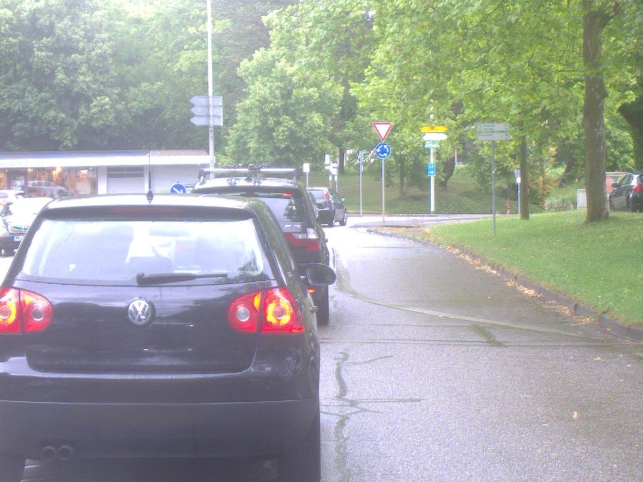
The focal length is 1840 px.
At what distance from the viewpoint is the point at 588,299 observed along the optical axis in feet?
78.4

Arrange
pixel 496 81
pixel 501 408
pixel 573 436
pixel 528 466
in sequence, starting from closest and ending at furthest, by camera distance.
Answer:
1. pixel 528 466
2. pixel 573 436
3. pixel 501 408
4. pixel 496 81

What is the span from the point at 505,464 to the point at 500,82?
44532 mm

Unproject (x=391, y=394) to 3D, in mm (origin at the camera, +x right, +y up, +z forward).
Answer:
(513, -1116, 13489)

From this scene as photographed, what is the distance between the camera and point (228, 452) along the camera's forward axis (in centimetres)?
844

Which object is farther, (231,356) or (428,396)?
(428,396)

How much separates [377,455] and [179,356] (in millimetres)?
2336

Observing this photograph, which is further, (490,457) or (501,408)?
(501,408)

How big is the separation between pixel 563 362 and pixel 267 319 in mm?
8119

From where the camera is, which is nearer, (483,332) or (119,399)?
(119,399)

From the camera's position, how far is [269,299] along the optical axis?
8557 mm

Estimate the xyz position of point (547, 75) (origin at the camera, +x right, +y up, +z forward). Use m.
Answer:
(6.32, 4.59, 51.52)

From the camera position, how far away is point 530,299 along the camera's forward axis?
85.5 ft

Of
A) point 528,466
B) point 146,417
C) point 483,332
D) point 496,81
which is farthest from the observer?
point 496,81

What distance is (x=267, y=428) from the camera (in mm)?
8458

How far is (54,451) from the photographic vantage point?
8.79 meters

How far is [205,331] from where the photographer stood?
27.8 feet

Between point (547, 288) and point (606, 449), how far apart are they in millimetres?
17355

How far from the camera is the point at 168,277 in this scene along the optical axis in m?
8.90

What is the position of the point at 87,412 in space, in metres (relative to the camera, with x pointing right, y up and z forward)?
(-1.08, -0.79, 8.50)

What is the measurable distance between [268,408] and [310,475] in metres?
0.54

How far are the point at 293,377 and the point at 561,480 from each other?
1945mm

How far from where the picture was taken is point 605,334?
19.5 meters
